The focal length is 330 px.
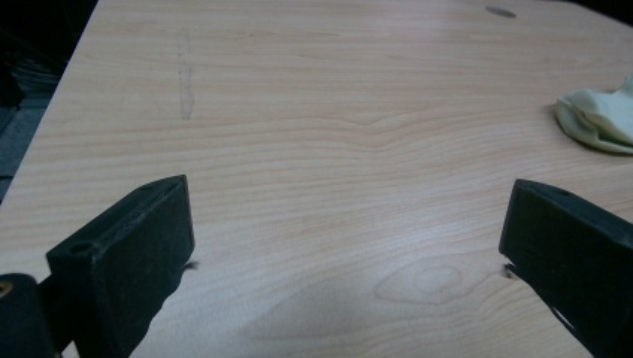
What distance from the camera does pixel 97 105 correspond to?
20.9cm

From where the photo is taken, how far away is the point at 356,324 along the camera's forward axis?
0.424ft

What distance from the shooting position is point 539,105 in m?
0.292

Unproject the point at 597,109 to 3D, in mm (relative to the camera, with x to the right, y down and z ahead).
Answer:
(212, -53, 243)

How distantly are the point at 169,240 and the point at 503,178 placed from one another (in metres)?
0.206

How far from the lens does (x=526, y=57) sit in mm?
383

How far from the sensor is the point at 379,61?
31.4 cm

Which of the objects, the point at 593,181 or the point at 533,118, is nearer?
the point at 593,181

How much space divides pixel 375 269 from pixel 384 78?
197mm

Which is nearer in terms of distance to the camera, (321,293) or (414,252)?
(321,293)

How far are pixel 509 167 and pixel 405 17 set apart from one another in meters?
0.301

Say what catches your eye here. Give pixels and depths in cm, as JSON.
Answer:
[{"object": "sock", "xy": [600, 118], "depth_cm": 23.8}]

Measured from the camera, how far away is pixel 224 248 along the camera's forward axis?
147 millimetres

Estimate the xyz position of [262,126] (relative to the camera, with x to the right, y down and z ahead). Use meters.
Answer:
(-0.036, -0.035, 0.215)

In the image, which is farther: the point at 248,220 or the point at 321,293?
the point at 248,220

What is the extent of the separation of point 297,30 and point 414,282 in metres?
0.294

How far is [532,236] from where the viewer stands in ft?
0.263

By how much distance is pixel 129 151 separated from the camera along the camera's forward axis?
183 mm
